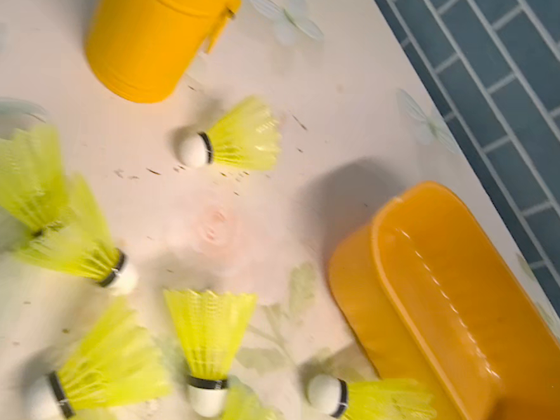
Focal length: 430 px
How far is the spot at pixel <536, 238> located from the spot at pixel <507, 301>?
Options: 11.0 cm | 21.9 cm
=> 21.9 cm
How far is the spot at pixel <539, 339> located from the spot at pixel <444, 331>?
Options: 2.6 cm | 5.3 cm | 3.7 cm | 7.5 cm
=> 7.5 cm
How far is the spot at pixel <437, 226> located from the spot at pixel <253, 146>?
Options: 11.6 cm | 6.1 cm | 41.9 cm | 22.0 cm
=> 22.0 cm
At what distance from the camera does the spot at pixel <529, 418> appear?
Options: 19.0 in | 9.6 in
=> 19.0 in
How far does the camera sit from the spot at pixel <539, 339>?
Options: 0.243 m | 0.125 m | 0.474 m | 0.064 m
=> 0.474 m
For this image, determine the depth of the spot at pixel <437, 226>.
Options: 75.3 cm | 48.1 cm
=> 48.1 cm
